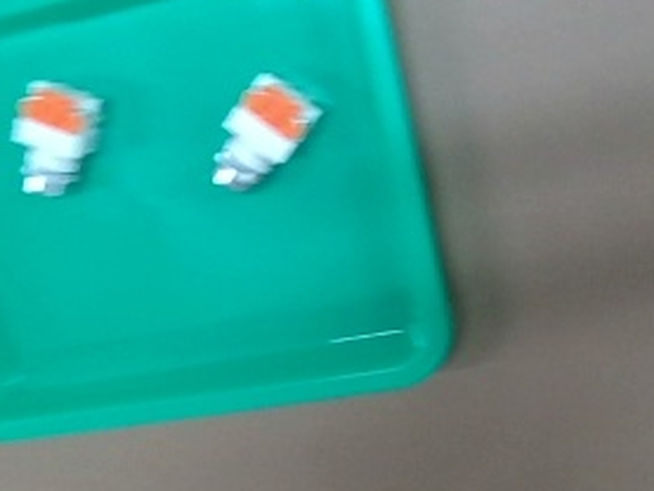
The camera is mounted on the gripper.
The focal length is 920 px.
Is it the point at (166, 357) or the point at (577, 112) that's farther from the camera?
the point at (166, 357)
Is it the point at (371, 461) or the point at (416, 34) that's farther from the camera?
the point at (371, 461)
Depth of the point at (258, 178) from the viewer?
52.3 centimeters
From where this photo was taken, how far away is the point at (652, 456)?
54.0 centimeters
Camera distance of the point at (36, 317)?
59.5 centimeters
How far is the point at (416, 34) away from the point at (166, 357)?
25.3 centimeters
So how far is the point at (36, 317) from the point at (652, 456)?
39.6 centimeters
